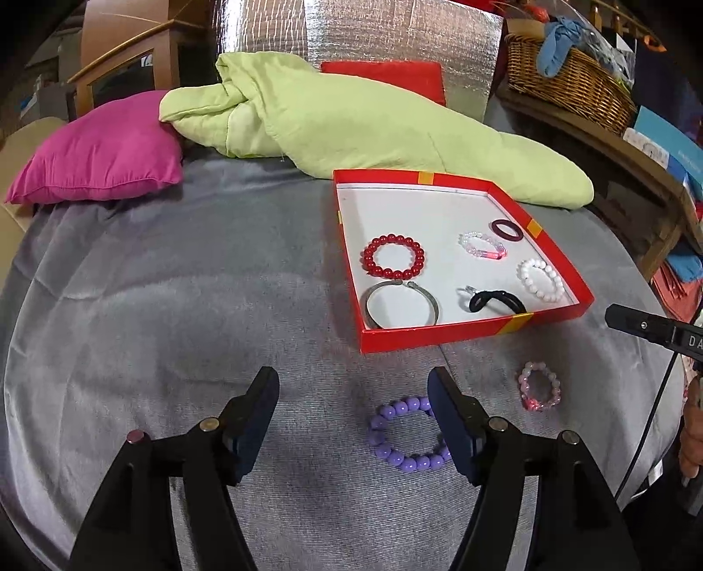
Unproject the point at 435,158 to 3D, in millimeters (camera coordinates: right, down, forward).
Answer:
(135, -228, 375)

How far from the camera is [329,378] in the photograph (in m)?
0.181

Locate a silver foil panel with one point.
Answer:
[351,39]

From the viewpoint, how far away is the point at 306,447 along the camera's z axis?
14.8 centimetres

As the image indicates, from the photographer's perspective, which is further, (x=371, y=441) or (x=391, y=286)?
(x=391, y=286)

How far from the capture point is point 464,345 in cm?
20.5

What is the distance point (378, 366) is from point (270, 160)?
1.222ft

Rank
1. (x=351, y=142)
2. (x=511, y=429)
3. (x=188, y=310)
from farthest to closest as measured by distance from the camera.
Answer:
(x=351, y=142) → (x=188, y=310) → (x=511, y=429)

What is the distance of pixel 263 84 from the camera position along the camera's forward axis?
28.9 centimetres

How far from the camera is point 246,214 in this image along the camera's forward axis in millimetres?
322

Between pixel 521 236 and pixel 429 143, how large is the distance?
200mm

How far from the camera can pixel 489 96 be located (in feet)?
2.421

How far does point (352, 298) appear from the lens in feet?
0.703

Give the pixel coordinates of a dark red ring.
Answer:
(505, 230)

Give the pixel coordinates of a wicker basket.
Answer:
[571, 83]

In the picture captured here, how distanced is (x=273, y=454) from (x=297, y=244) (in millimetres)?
206

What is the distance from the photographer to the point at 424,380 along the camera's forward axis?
0.605 ft

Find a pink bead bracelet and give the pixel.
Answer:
(539, 385)

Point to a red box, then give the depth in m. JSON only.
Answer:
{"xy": [439, 339], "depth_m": 0.199}

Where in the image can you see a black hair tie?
(496, 301)

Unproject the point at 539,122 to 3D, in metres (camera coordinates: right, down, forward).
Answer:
(0.792, -0.753, 0.735)

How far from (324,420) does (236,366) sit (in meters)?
0.076

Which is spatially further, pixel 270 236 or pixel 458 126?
pixel 458 126
